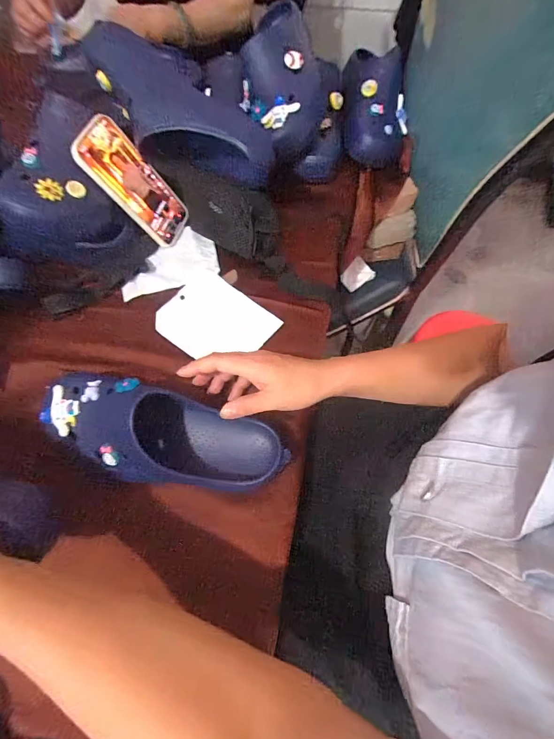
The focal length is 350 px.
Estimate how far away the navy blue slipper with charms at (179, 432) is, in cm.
38.7
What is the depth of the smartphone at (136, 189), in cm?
49.2
